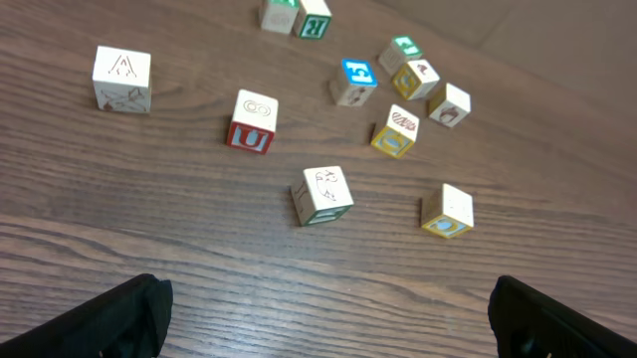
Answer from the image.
[INFO] axial distance tip to the white-faced cube located at (450, 103) (inches): 10.4
[INFO] the owl cube located at (448, 208) distance from lens (inches): 9.9
[INFO] the owl cube located at (448, 208) lateral displacement (inches; positive means right): 4.0
